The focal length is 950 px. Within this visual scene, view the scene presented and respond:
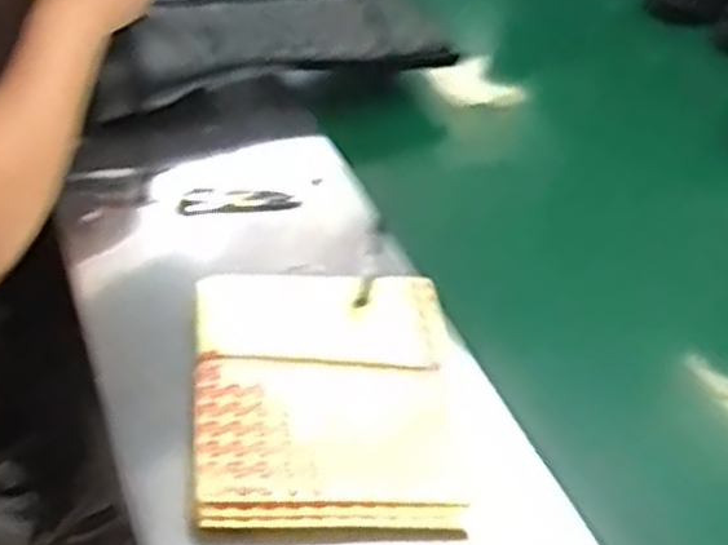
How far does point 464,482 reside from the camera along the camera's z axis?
1.881 feet

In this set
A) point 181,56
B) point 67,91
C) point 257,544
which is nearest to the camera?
point 257,544

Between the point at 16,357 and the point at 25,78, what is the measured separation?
0.806 feet

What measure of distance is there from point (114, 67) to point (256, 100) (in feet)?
0.555

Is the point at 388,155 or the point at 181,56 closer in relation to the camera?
the point at 181,56

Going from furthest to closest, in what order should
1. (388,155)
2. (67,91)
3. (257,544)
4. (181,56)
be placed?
(388,155)
(181,56)
(67,91)
(257,544)

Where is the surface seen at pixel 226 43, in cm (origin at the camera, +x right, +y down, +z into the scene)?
(-12.4, -20.8, 84.5)

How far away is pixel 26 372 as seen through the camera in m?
0.781

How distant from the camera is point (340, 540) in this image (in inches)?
21.88

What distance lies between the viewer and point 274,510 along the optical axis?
21.12 inches

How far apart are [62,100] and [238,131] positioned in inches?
10.07

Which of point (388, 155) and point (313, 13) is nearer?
point (313, 13)

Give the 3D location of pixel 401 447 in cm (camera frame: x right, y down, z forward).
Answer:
(2.0, 10.2, 57.1)

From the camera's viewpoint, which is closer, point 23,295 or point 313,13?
point 23,295

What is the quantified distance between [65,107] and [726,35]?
753 mm

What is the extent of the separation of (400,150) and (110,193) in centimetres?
34.2

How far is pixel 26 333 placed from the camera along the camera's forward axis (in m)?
0.747

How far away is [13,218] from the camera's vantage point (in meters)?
0.580

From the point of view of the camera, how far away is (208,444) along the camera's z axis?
0.555 meters

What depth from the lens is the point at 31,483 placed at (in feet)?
3.662

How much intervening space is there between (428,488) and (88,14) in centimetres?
41.8

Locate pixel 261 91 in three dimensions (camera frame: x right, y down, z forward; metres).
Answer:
(-0.099, -0.175, 0.906)

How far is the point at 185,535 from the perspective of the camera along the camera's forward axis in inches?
20.89
